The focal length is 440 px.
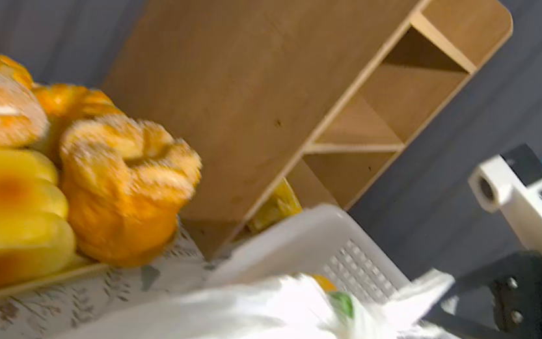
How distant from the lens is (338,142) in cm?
49.2

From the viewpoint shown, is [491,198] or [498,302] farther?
[491,198]

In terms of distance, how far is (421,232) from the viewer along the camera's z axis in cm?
73.2

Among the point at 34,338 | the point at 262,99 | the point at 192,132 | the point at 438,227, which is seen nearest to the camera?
the point at 34,338

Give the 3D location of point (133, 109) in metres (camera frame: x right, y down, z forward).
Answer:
(-0.161, -0.067, 0.555)

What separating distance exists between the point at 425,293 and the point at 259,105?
242 millimetres

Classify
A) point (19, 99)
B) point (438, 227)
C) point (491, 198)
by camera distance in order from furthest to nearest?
point (438, 227)
point (19, 99)
point (491, 198)

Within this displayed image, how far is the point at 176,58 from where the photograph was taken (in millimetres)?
510

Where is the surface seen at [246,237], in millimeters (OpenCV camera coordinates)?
(-26, 77, 533)

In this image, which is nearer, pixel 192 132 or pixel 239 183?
pixel 239 183

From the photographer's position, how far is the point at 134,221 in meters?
0.389

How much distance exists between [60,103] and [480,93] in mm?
577

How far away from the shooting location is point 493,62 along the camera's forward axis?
0.643 meters

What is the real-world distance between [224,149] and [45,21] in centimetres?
21.8

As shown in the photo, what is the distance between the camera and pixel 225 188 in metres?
0.478

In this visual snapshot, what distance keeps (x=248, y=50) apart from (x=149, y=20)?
151mm

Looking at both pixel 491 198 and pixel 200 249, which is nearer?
pixel 491 198

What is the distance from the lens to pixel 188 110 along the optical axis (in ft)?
1.654

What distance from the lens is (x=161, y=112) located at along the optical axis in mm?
528

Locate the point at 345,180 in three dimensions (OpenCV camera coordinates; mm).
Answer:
(130, 18, 733)

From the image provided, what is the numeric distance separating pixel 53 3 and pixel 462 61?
472mm

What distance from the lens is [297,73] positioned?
42.0cm

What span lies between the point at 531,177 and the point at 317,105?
191 millimetres
